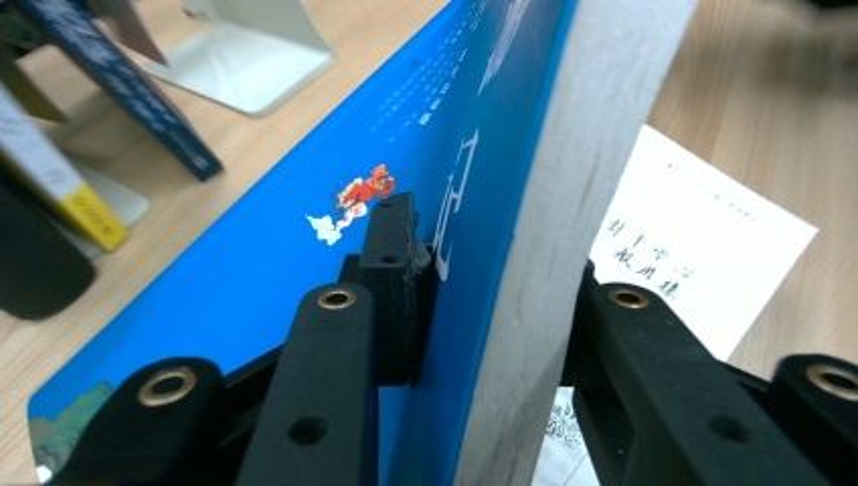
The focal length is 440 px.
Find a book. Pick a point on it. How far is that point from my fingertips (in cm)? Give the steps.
Where the fingertips would meet: at (468, 251), depth ≈ 11.2 cm
Book: at (37, 163), depth ≈ 18.8 cm
Ahead = object depth − fingertip depth = 18.8 − 11.2 = 7.6 cm
Right of the fingertips ≈ -17.9 cm
Down from the fingertips ≈ -3.7 cm
Total distance = √(ahead² + right² + down²) = √(7.6² + (-17.9)² + (-3.7)²) = 19.8 cm
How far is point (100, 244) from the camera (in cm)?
22.7
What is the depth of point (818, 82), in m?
0.274
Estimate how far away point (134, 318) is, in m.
0.195
